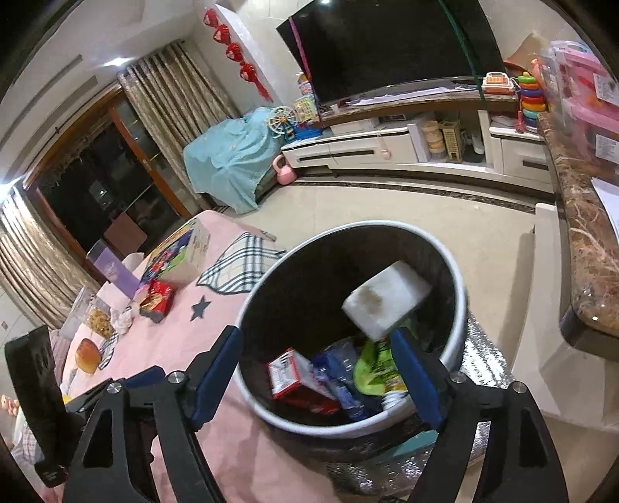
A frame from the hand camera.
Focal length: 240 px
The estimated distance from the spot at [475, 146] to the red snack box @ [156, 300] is 133.5 centimetres.
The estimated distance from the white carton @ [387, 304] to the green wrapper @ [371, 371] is 6.9 centimetres.
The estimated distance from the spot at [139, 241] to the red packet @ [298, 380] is 406.7 centimetres.
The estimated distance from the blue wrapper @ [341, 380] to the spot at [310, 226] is 116.6 centimetres.
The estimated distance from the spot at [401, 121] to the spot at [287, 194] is 106.1 centimetres.
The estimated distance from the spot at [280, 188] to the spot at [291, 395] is 196.9 centimetres.
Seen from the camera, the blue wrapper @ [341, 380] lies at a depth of 21.6 centimetres.
